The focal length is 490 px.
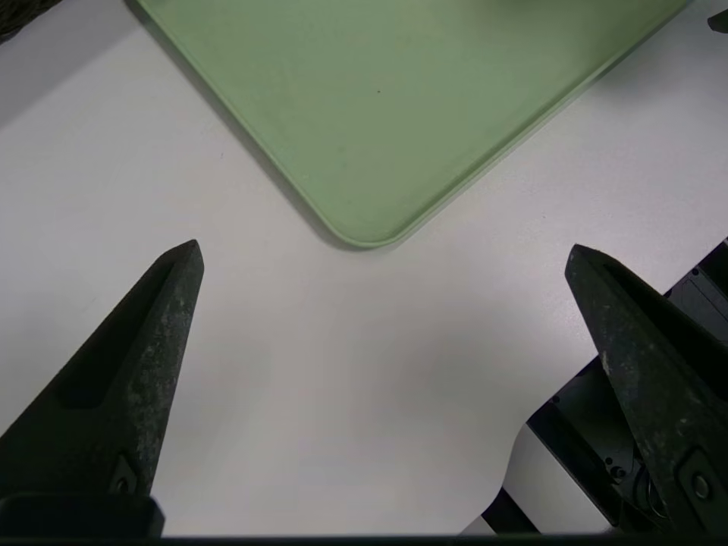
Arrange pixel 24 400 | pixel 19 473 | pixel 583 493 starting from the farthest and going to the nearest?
1. pixel 583 493
2. pixel 24 400
3. pixel 19 473

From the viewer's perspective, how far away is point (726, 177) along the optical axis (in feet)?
1.143

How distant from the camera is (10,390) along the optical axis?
0.293m

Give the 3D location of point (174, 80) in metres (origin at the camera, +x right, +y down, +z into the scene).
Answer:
(-0.128, -0.130, 0.325)

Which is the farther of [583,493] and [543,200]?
[583,493]

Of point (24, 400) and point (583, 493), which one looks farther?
point (583, 493)

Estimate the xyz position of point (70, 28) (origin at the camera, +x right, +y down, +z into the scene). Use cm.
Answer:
(-20.0, -16.7, 32.3)

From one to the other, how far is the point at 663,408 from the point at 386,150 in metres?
0.264

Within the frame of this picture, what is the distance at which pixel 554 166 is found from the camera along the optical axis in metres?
0.339

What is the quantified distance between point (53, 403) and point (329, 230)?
25.3 centimetres

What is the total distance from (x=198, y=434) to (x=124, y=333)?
0.773ft

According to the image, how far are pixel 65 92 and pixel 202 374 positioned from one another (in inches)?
8.24

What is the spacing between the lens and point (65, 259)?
30.5 cm

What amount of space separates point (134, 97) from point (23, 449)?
310mm

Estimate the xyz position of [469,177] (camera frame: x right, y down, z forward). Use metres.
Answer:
(0.069, -0.063, 0.323)

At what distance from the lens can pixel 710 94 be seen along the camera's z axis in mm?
355

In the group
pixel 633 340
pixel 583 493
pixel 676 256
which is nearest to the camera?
pixel 633 340

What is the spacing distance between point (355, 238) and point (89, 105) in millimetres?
198

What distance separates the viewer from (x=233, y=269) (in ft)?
1.027

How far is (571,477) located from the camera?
15.85 inches

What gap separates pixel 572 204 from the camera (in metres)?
0.337

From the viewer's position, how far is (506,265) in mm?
328

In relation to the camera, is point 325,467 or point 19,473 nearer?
point 19,473
